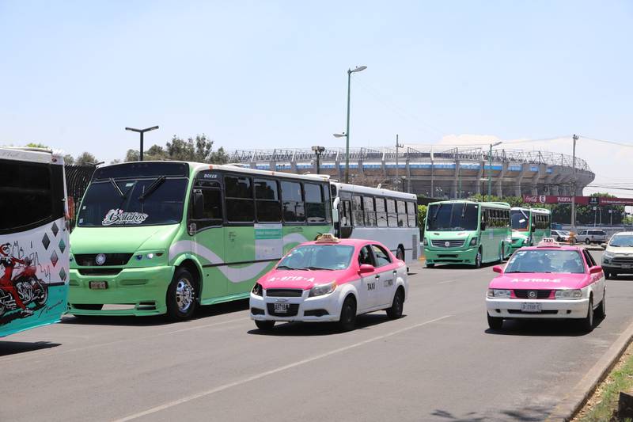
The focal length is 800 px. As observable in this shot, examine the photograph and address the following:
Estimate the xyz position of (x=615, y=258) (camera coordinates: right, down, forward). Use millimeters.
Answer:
(10621, 1684, 28312)

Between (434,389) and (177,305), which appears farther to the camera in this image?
(177,305)

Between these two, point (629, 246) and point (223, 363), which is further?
point (629, 246)

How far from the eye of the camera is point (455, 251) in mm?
35094

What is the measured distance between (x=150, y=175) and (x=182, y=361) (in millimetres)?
6689

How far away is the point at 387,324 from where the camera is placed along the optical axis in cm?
1483

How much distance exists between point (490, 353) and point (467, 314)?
17.5 feet

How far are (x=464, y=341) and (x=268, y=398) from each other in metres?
5.18

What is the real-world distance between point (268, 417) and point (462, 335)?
6661 millimetres

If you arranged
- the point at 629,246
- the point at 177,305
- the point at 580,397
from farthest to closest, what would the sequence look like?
the point at 629,246 > the point at 177,305 > the point at 580,397

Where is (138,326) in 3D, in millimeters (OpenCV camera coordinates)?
(-3398, 2200, 15203)

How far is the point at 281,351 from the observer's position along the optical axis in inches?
451

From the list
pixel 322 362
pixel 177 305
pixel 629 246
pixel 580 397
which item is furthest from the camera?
pixel 629 246

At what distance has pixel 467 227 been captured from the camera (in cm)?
3550

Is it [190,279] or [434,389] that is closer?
[434,389]

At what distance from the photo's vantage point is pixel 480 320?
50.8 ft

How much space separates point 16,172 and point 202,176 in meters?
5.53

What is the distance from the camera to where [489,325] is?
14.0 metres

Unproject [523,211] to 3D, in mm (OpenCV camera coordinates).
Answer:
(12376, 47, 47750)

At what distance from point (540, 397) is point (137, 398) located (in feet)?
13.4

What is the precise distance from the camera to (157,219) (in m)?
16.0

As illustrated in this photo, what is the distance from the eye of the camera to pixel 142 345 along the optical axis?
12281 mm

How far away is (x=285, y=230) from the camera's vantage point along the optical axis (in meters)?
20.2
